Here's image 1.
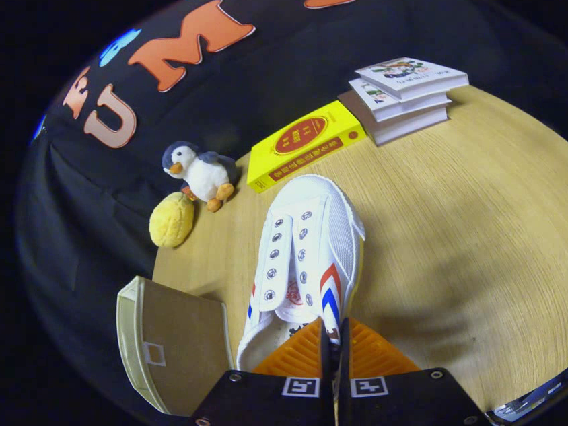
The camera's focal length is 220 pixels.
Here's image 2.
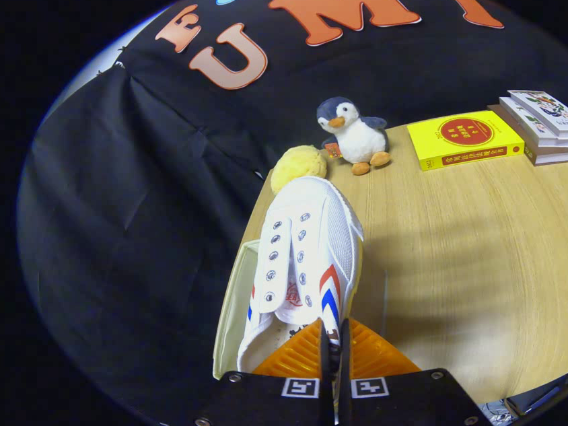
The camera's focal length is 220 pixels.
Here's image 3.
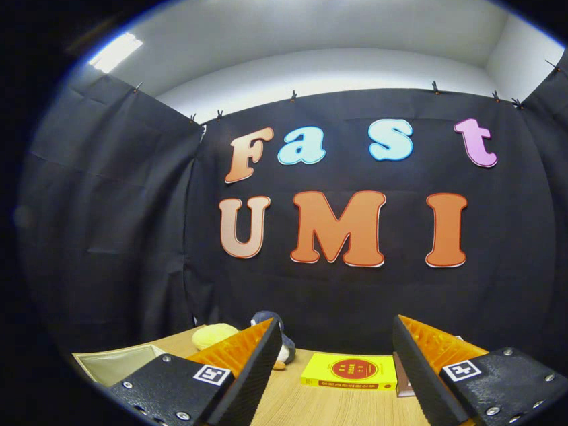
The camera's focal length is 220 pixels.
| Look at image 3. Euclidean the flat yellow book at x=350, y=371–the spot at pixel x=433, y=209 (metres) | 0.66 |
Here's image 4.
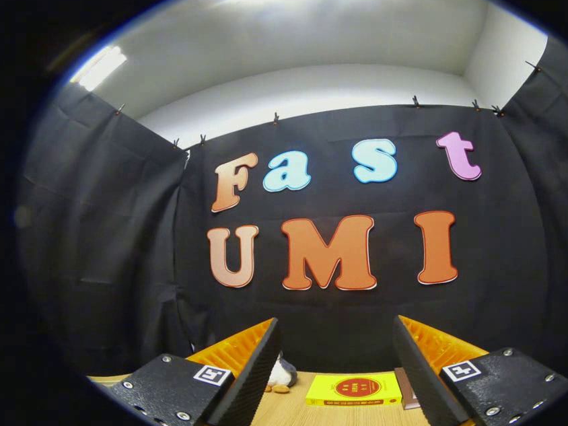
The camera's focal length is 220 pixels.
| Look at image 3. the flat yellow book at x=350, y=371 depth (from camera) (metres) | 0.42 |
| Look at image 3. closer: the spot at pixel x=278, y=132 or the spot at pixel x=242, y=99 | spot at pixel x=278, y=132 |
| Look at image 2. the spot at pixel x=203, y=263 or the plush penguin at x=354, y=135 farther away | spot at pixel x=203, y=263 |
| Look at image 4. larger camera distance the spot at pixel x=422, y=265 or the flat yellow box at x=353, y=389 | spot at pixel x=422, y=265 |
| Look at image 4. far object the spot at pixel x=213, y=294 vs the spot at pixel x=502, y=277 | spot at pixel x=213, y=294 |
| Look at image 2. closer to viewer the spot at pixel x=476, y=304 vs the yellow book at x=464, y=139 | spot at pixel x=476, y=304 |
